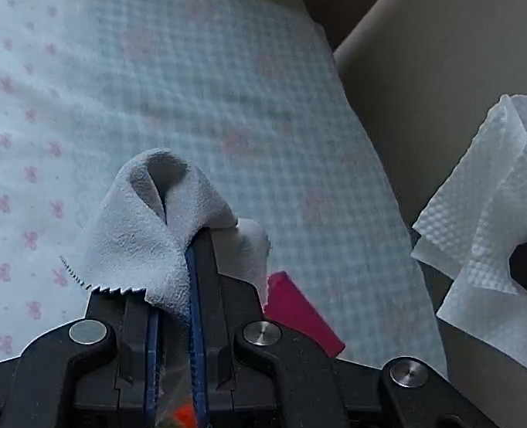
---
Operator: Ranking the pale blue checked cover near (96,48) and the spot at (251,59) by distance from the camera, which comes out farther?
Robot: the spot at (251,59)
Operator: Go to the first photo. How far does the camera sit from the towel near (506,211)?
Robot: about 19.0 centimetres
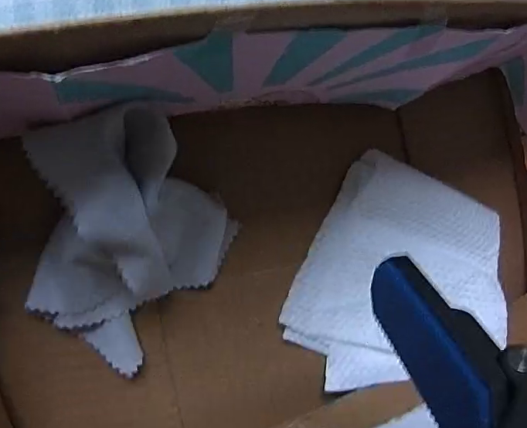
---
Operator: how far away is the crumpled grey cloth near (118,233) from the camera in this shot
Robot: about 14.7 centimetres
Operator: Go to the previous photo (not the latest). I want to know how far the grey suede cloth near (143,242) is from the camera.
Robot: about 10.4 centimetres
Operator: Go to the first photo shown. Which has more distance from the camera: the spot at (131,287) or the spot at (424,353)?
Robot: the spot at (424,353)
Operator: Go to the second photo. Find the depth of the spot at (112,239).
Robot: about 14.8 centimetres
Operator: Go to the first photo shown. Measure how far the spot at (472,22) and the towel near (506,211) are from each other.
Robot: about 60.1 centimetres
